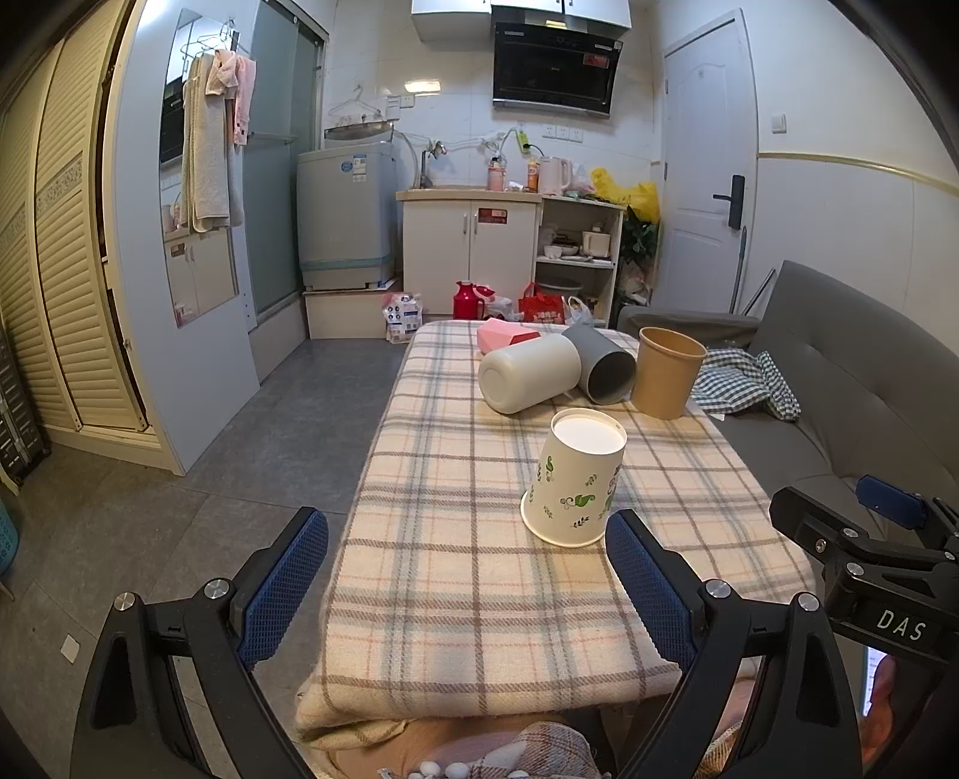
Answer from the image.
What's the biggest dimension of the white cup at x=567, y=501?
about 10.1 centimetres
From the camera's point of view, is the brown cup at x=671, y=358 or the white cup at x=567, y=501 farther away?
the brown cup
